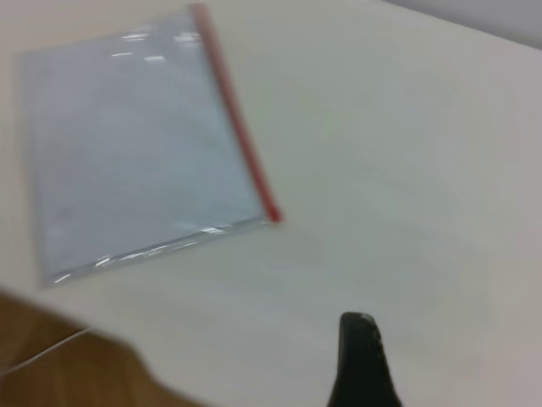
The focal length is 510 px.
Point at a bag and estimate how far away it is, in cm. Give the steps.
Location: (135, 153)
Edge pixels: (29, 172), (239, 112)
Size in the image = √((239 - 29)² + (172 - 112)²) = 218 px
True size ≈ 24.1 cm
Depth = focal length · true size / size in the image = 510 · 24.1 / 218 = 56.4 cm
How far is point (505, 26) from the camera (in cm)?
72.5
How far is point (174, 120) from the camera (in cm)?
60.2
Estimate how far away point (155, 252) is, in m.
0.512
